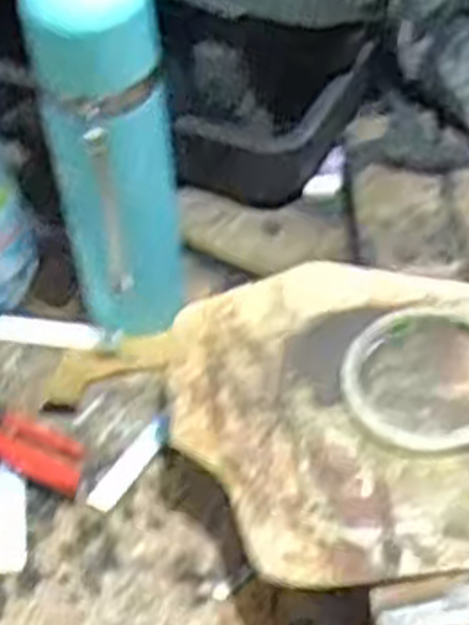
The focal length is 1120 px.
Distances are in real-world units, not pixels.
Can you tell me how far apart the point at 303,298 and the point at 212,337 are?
5.8 cm

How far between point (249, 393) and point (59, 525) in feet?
0.450

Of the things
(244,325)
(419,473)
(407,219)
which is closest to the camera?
(419,473)

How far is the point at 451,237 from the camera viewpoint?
0.722 metres

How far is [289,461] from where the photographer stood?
58.4 centimetres

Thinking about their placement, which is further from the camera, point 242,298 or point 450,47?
point 450,47

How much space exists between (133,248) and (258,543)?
204 mm

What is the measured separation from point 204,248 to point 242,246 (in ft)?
0.086

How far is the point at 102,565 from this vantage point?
24.68 inches

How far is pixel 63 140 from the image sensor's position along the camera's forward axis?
2.046 ft

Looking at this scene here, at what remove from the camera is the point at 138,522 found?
636 mm

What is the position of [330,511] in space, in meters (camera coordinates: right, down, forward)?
(0.049, 0.100, 0.562)

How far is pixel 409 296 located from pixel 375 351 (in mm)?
45

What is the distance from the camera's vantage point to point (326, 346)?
63.1 centimetres

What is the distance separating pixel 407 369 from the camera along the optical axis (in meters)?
0.619

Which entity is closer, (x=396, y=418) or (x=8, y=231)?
(x=396, y=418)

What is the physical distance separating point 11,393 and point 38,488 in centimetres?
8.2

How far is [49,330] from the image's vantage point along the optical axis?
2.406 ft

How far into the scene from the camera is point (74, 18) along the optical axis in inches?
21.82

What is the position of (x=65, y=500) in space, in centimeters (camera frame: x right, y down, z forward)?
(-9.8, 10.9, 64.3)

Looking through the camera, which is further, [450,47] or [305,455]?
[450,47]

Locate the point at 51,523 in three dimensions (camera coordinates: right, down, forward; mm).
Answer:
(-106, 122, 640)

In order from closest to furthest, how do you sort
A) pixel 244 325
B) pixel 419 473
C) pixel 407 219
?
1. pixel 419 473
2. pixel 244 325
3. pixel 407 219
